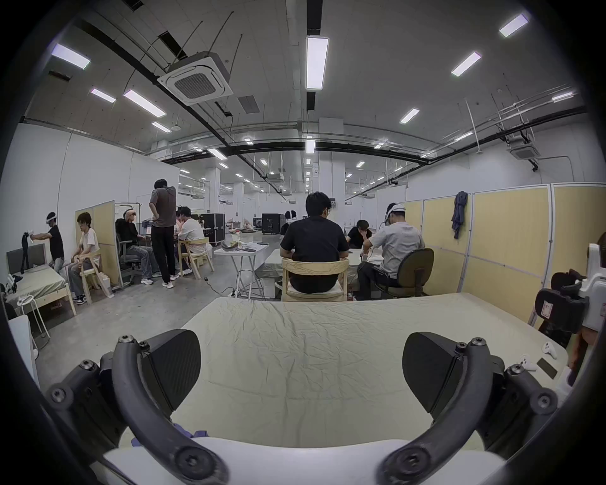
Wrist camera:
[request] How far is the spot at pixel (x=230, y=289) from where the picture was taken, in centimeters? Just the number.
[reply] 240.7
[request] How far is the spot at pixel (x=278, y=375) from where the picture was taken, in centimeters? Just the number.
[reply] 51.3
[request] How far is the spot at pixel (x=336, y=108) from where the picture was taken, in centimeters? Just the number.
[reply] 538.6
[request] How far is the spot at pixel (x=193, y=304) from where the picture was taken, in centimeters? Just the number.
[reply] 186.2
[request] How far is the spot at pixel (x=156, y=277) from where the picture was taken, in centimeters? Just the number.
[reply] 257.6
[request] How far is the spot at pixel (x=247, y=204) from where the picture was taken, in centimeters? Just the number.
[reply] 826.4
